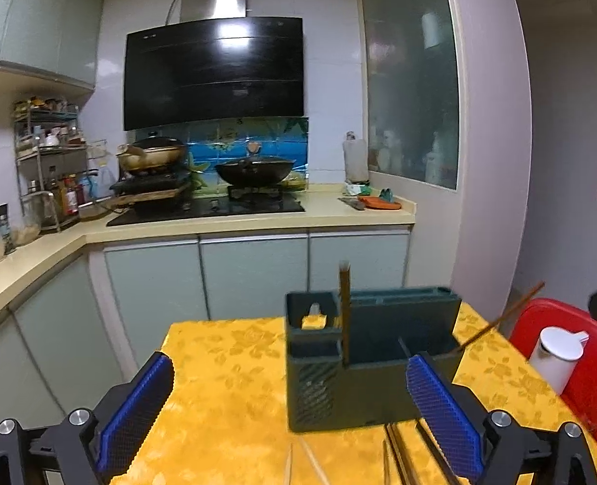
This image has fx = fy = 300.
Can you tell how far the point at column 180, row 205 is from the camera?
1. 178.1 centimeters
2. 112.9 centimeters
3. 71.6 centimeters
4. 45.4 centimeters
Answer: 2. 112.9 centimeters
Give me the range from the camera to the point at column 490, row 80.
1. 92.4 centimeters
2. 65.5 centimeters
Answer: 2. 65.5 centimeters
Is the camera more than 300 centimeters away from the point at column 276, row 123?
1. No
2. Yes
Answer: 1. No
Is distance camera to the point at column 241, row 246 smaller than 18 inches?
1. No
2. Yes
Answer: 1. No
